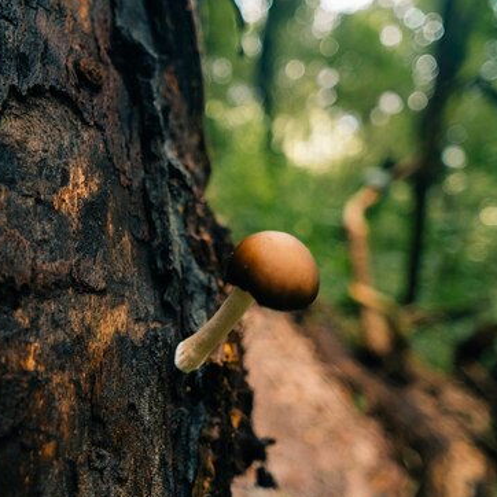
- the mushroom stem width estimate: 1 centimeter
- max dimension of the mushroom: 6 centimeters
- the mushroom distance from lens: 19 centimeters
